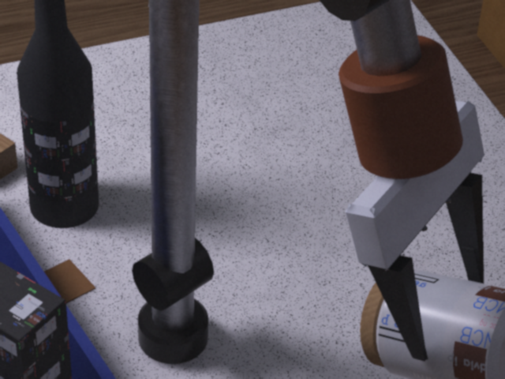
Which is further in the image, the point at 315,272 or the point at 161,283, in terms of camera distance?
the point at 315,272

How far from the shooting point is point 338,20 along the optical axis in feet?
5.966

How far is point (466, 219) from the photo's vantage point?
40.81 inches

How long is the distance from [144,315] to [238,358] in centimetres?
10.3

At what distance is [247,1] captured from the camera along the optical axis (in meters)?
3.306

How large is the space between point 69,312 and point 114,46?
0.523 metres

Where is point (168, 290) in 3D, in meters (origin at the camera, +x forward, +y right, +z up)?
(1.308, -0.078, -0.094)

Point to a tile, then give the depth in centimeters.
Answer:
[69, 280], 145.9 centimeters

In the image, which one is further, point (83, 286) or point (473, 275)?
point (83, 286)

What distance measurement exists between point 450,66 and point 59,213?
1.801ft

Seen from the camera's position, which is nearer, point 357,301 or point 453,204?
point 453,204

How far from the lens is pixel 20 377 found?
117.9 cm

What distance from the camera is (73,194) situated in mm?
1490

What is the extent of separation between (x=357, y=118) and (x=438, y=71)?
6.2cm

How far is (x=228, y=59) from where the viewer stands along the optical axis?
1749 millimetres

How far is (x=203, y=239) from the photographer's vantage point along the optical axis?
1514mm

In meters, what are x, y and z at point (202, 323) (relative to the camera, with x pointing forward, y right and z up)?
(1.379, -0.049, -0.131)

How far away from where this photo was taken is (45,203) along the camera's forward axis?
149.8cm
